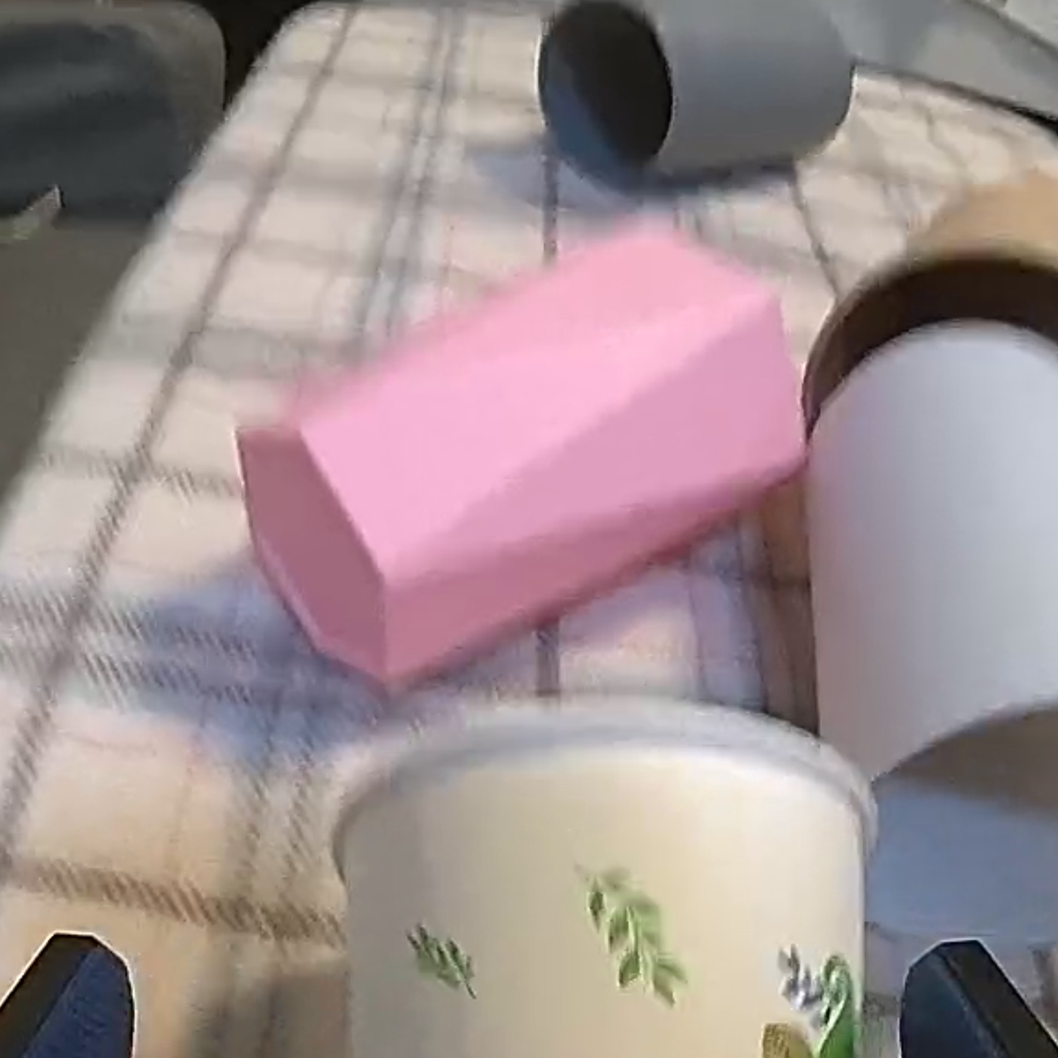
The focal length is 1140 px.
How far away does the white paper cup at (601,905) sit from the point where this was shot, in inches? 4.1in
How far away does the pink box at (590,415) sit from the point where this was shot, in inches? 7.5in
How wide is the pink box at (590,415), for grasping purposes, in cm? 5.6cm
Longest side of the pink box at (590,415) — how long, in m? 0.108m
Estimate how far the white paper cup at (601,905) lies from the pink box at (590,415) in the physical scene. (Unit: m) 0.108m
